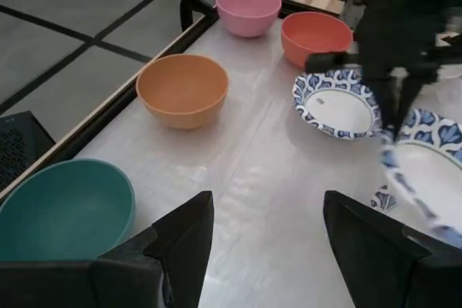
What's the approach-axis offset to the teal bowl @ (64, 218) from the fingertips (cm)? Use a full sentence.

The gripper's remaining advance to be level with the teal bowl @ (64, 218) is 21.9 centimetres.

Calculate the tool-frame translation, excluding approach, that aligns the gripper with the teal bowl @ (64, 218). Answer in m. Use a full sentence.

The alignment correction needed for the teal bowl @ (64, 218) in the gripper's frame is 0.249 metres left and 0.148 metres down.

